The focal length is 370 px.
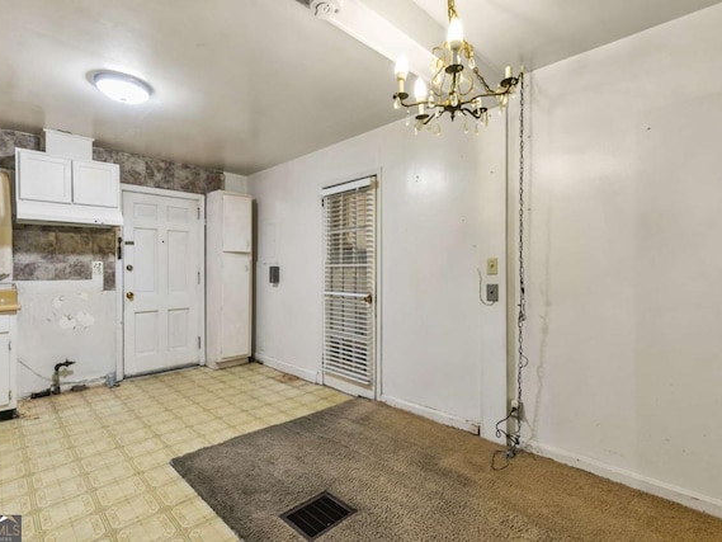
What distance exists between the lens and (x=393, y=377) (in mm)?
3351

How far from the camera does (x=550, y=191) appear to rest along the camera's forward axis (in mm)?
2456

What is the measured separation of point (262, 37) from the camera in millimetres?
2032

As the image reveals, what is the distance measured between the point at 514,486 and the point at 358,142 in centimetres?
302

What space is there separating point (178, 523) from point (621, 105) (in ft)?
10.7

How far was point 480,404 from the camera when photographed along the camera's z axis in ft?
9.05

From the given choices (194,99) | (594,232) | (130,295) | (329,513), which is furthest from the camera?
(130,295)

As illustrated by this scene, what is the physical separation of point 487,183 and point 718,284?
1364 millimetres

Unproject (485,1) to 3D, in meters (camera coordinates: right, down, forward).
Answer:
(0.60, -1.30, 1.81)

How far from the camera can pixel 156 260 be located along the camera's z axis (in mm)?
4334

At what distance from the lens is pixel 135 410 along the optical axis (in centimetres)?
320

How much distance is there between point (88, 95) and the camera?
8.75 ft

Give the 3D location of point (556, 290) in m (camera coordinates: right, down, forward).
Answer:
(1.25, 0.12, 2.43)

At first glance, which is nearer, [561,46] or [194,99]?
[561,46]

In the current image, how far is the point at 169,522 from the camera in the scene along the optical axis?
180cm

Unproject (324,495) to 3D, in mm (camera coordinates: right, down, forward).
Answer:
(-207, 1248, 2052)

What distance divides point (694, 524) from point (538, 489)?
26.5 inches

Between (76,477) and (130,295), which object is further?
(130,295)

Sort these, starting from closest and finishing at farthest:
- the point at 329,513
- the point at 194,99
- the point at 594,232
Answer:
the point at 329,513
the point at 594,232
the point at 194,99

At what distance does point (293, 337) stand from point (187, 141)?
94.9 inches

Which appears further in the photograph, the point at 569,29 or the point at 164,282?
the point at 164,282

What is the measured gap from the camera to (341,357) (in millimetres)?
3796

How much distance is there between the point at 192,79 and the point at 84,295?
2695mm
